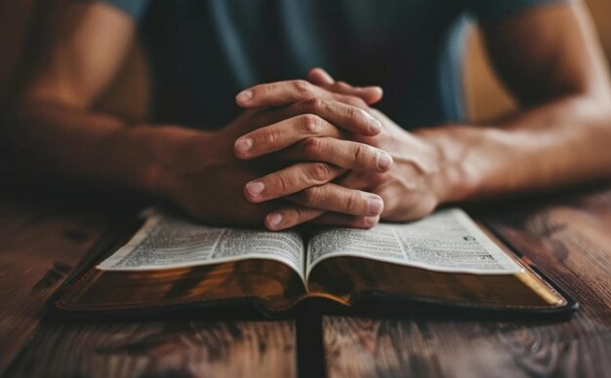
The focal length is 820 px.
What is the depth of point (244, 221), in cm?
55.7
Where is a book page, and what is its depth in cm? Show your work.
Position in the image: (418, 245)
Edge pixels: (310, 242), (519, 267)
Apparent size = √((519 − 310)² + (267 − 242)²) = 210 px
Actual size ≈ 13.3 cm
Depth = focal length × actual size / apparent size = 820 × 13.3 / 210 = 51.9 cm
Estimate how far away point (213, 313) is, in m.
0.452
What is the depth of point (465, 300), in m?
0.450
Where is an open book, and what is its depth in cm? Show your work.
Position in the image: (309, 267)
Edge pixels: (63, 294), (551, 286)
Apparent size = √((551 − 63)² + (294 − 286)²) = 488 px
Actual size ≈ 28.4 cm
Depth = focal length × actual size / apparent size = 820 × 28.4 / 488 = 47.7 cm
